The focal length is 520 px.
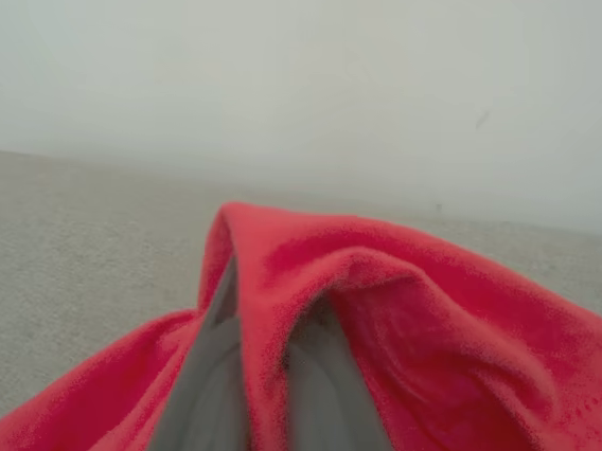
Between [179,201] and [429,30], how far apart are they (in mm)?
232

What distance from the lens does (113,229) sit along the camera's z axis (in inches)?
13.52

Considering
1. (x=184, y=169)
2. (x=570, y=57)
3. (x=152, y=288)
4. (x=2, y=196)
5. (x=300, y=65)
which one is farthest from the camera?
(x=184, y=169)

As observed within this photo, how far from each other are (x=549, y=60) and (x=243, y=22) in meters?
0.253

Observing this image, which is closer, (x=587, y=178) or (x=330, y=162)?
(x=587, y=178)

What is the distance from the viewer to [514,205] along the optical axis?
17.92 inches

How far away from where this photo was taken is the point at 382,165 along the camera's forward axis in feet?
1.593

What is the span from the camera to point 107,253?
318 millimetres

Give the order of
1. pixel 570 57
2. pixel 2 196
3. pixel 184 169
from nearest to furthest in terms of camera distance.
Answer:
pixel 570 57, pixel 2 196, pixel 184 169

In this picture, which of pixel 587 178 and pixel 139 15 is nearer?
pixel 587 178

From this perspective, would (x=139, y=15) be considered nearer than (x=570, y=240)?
No

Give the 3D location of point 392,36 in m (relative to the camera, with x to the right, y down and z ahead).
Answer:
(0.074, -0.152, 0.418)

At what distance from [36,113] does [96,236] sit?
15.23 inches

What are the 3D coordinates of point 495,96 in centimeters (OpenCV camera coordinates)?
(15.4, -10.2, 41.2)

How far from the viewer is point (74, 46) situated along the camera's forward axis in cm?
55.2

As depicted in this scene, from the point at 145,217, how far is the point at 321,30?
0.218 meters

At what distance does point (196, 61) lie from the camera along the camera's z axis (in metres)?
0.503

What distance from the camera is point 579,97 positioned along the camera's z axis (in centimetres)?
38.8

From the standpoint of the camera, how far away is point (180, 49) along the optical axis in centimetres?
50.1

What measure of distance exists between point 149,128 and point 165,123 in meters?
0.025

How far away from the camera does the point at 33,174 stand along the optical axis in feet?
1.466

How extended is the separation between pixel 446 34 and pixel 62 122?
1.510 ft

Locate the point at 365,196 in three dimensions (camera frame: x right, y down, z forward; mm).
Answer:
(63, -30, 509)
